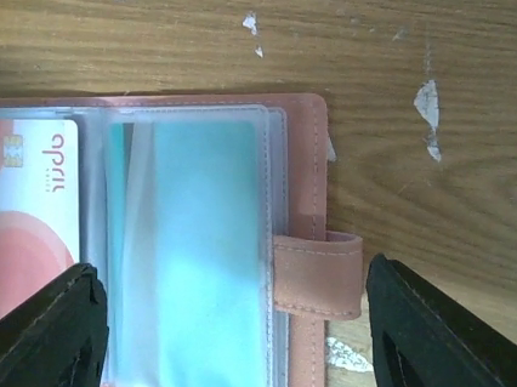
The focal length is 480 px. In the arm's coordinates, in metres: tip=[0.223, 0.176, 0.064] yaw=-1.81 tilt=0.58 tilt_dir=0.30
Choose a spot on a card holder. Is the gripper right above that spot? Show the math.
Card holder: at (193, 199)
Spot straight below the gripper: (283, 245)
Gap right in the image ≈ -0.029 m
Gap up in the image ≈ 0.012 m
Image right, in the arm's axes = (cos(yaw), sin(yaw)) = (cos(-1.81), sin(-1.81)) = (-0.237, -0.972)
Image up, in the arm's axes = (-sin(yaw), cos(yaw)) = (0.972, -0.237)
Move = gap right × image right + gap up × image up = -0.029 × (-0.237, -0.972) + 0.012 × (0.972, -0.237) = (0.019, 0.025) m
Goal = tip + move = (0.223, 0.176) + (0.019, 0.025) = (0.242, 0.201) m
Length of the move = √(0.019² + 0.025²) = 0.031 m
Lined up (within 0.02 m)? 0.031 ≥ 0.02, so no
